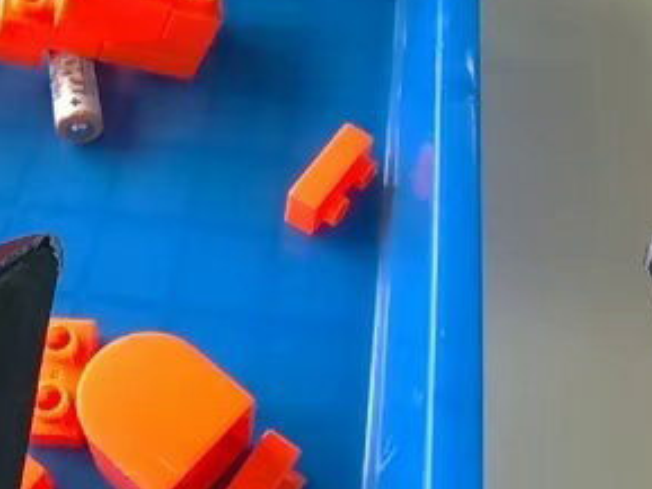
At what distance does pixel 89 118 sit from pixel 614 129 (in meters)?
0.157

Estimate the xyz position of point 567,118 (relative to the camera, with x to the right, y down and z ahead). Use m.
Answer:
(0.074, -0.039, 0.277)

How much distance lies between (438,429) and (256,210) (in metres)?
0.101

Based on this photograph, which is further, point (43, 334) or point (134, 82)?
point (134, 82)

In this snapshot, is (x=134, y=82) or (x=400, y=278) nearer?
(x=400, y=278)

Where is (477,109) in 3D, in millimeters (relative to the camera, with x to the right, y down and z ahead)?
(34, -31, 205)

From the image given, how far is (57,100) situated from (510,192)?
0.130 meters

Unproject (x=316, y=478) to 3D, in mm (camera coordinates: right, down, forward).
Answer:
(-2, 54, 207)

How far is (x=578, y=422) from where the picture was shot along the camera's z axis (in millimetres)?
225

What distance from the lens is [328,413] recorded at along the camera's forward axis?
0.709ft

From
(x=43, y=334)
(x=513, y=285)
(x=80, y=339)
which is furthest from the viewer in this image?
(x=513, y=285)

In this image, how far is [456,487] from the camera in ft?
0.513

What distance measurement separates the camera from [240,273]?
9.19 inches

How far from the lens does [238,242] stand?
0.238 meters

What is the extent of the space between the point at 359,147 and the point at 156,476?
0.106 meters

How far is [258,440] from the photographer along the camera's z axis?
20.9cm

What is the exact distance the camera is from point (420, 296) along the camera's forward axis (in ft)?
0.609

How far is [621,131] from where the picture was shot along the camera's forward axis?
10.93 inches

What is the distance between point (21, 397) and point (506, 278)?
174mm

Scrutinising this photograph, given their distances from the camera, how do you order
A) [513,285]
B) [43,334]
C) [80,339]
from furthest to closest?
[513,285] → [80,339] → [43,334]

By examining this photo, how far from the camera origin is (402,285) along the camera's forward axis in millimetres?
213
